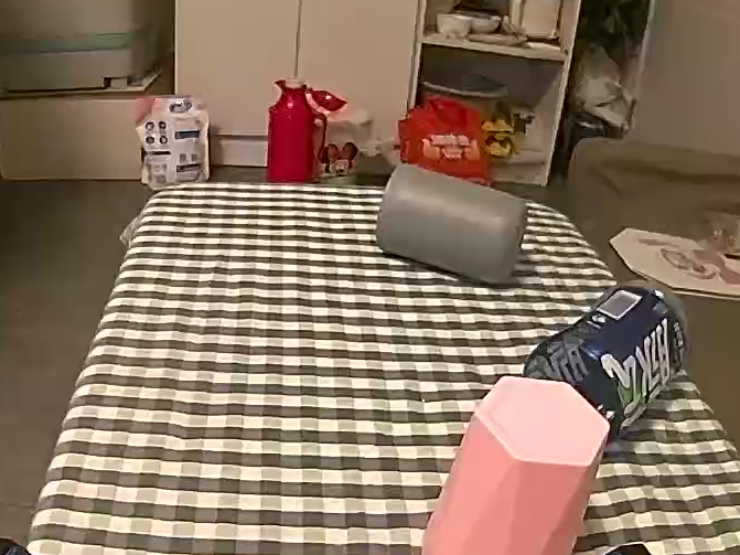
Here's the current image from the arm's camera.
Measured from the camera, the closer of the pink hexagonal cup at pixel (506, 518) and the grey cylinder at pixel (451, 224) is the pink hexagonal cup.
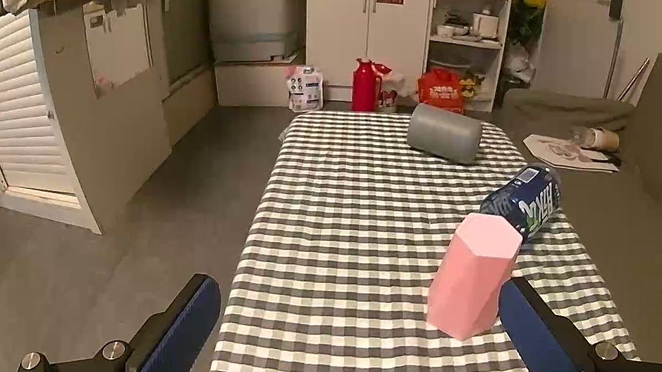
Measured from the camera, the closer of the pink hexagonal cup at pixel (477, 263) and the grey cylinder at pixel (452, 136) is the pink hexagonal cup.
